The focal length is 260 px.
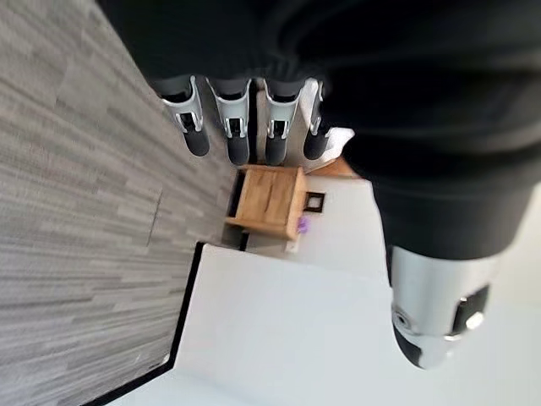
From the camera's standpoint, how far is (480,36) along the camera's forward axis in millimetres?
42

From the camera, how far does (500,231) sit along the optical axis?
0.069 meters

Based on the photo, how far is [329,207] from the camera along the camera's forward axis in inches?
63.46

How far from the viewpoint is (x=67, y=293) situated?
29.81 inches

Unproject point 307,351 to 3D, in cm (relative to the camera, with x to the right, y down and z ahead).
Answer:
(12.2, 52.6, 104.7)

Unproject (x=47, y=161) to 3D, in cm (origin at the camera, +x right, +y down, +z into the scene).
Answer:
(-57.0, -14.2, 66.1)

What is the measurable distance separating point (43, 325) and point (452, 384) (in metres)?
1.284

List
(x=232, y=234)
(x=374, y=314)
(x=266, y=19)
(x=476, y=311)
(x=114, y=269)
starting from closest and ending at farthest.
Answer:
(x=266, y=19) → (x=476, y=311) → (x=114, y=269) → (x=374, y=314) → (x=232, y=234)

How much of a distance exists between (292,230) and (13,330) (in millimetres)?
1133

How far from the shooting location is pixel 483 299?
9.4cm

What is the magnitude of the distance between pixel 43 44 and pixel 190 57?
2.711 feet

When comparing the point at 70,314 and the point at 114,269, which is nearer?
the point at 70,314

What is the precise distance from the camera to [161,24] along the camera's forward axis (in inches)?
2.47

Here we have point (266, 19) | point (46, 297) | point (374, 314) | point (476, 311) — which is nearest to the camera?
point (266, 19)

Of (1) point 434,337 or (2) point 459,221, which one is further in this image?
(1) point 434,337

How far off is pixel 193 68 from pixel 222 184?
4.385 ft

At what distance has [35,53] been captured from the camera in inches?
23.40

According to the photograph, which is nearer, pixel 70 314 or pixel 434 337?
pixel 434 337

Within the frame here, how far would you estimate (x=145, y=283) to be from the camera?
102.0 cm

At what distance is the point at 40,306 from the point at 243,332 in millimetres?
689

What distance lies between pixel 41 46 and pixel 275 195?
1.017 metres

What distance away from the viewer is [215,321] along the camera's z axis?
3.819 ft

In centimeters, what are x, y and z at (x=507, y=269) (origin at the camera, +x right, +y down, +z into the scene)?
(120.0, 26.6, 137.5)
